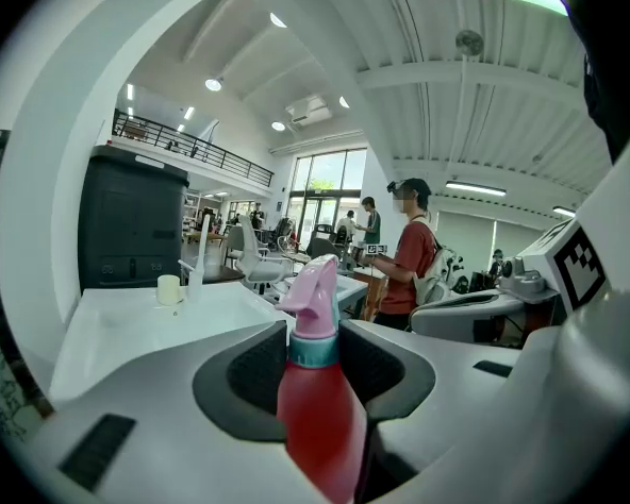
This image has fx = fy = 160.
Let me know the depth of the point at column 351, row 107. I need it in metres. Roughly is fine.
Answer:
around 1.42 metres
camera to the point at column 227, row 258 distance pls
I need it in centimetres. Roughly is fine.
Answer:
around 186 centimetres
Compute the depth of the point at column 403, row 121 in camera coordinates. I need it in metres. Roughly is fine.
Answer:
around 1.62 metres
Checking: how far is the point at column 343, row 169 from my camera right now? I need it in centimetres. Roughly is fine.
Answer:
around 530 centimetres
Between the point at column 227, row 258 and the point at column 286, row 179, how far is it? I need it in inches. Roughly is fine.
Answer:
around 211 inches
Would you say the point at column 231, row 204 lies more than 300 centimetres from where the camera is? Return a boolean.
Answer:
true
